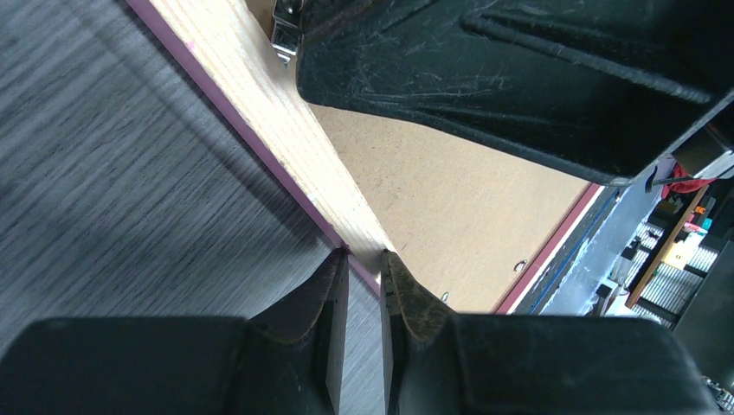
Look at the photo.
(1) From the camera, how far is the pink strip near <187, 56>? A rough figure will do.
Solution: It's 8 cm away.
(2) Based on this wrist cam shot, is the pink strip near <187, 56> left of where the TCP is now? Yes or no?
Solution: yes
